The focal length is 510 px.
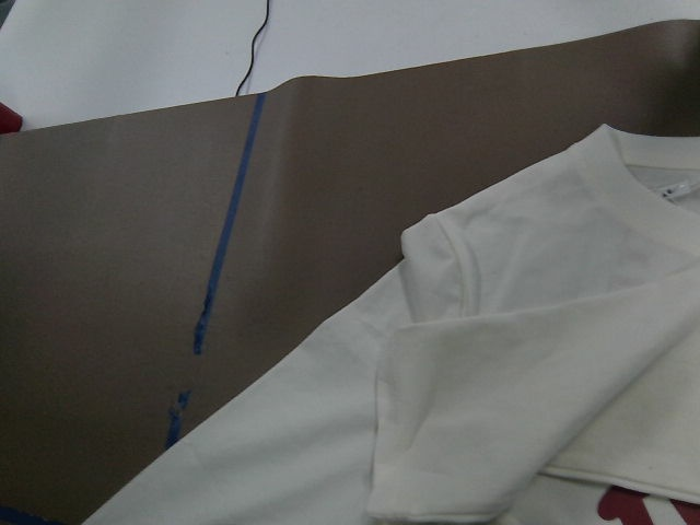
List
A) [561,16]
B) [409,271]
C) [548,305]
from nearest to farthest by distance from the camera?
[548,305] < [409,271] < [561,16]

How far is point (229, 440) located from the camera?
360mm

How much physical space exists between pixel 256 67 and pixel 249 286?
1.277ft

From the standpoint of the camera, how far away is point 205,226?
0.45 m

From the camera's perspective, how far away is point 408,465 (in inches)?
12.15

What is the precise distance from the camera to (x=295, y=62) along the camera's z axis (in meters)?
0.65

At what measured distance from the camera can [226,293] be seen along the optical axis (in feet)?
1.35

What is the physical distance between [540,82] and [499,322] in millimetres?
187

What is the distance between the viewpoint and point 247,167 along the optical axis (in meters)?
0.46

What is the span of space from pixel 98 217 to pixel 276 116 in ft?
0.68

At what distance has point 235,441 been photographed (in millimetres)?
357

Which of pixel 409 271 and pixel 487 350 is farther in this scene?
pixel 409 271

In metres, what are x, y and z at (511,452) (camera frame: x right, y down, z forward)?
(0.092, 0.110, 0.290)

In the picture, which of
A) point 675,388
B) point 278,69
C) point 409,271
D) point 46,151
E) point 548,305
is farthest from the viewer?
point 278,69

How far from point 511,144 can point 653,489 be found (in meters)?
0.23

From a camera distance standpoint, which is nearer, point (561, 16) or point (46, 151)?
point (561, 16)

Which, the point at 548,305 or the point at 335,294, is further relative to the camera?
the point at 335,294

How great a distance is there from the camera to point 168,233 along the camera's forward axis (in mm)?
462

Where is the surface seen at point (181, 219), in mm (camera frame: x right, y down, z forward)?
(-156, -38, 464)

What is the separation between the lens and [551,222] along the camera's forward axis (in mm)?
334

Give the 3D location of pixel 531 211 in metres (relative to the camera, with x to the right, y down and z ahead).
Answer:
(0.122, -0.033, 0.342)

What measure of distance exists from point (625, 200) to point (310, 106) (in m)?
0.27

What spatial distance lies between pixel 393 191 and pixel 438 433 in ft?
0.59
